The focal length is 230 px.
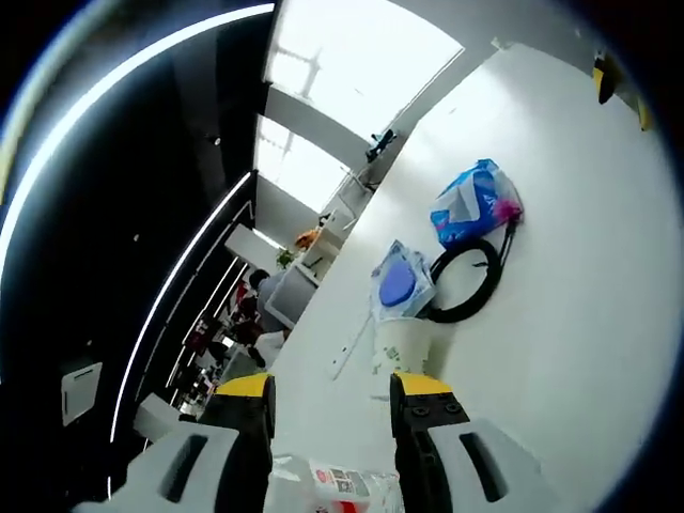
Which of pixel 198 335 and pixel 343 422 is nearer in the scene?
pixel 343 422

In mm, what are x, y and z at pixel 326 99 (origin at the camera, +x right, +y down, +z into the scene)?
(-184, -2466, 2570)

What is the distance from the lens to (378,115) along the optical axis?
2.43m

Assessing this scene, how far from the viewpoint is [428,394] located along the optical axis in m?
0.08

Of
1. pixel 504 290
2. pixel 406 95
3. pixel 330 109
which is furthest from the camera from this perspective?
pixel 330 109

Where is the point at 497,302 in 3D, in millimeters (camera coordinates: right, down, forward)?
(173, 35, 200)

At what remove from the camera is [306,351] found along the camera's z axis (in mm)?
677

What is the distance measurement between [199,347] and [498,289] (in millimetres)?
4400

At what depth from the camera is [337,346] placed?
49.7 centimetres

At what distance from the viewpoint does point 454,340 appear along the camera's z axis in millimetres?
229

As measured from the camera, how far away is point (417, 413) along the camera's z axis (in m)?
0.07

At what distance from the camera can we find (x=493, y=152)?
1.141 feet

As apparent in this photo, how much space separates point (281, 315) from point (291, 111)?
130.35 inches

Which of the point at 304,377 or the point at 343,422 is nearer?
the point at 343,422

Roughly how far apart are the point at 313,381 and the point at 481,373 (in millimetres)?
410

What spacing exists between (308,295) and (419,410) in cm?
176.7

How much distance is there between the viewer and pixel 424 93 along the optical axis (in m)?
1.73

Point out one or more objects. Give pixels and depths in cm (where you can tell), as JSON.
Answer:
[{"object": "cup", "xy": [401, 345], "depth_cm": 22.3}, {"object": "tissue pack", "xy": [475, 203], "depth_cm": 25.6}, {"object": "blue round lid", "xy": [399, 283], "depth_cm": 37.7}, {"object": "water bottle", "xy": [340, 486]}]
